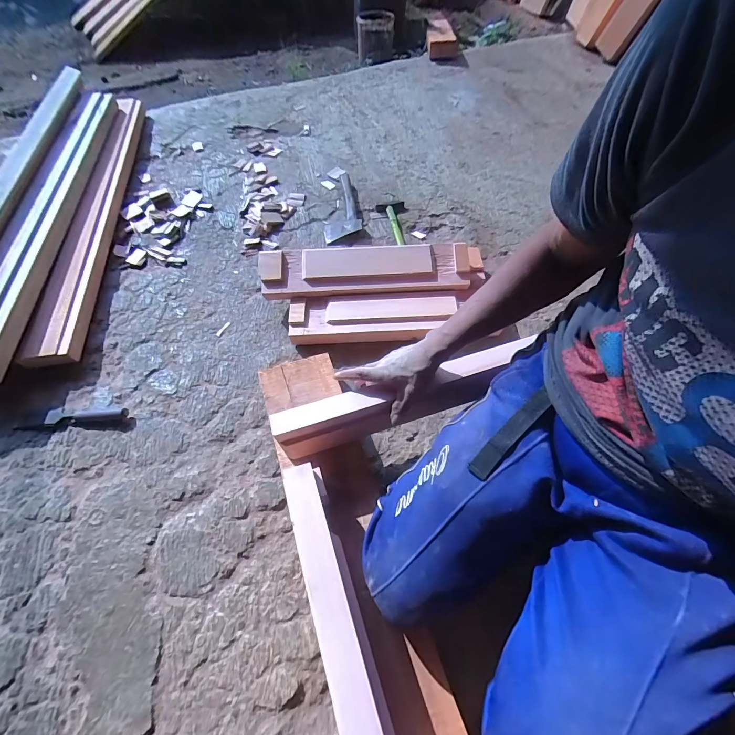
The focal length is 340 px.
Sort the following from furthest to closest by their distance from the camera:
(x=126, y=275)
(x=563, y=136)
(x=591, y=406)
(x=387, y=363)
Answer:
(x=563, y=136)
(x=126, y=275)
(x=387, y=363)
(x=591, y=406)

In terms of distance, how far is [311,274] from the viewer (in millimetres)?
799

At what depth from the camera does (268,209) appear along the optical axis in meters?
1.038

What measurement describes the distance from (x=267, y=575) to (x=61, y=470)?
0.471 m

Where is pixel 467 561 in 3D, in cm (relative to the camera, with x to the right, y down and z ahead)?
(12.0, 23.3, 41.0)

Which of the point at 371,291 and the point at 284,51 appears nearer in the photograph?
the point at 371,291

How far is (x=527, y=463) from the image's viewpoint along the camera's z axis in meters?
0.393

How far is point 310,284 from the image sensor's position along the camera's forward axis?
0.807m

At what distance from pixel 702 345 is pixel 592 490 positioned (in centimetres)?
23.5

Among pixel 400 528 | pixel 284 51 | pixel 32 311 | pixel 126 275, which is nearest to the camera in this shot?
pixel 400 528

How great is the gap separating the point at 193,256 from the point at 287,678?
3.209 feet

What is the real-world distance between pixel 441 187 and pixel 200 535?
3.880 ft

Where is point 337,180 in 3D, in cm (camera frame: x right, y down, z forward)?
(-9.8, -61.6, 113.1)

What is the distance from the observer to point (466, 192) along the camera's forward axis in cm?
112.0

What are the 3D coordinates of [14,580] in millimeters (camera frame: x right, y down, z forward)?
(-603, 364, 585)

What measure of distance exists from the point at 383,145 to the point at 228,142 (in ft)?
1.874

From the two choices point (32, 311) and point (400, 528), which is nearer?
point (400, 528)

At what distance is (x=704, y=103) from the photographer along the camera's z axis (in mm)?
168

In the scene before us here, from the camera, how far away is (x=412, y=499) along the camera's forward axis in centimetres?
45.1

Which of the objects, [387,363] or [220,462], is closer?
[387,363]

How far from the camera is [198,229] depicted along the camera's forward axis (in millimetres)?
1029

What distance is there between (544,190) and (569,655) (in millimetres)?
1225

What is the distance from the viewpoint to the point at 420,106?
4.619ft
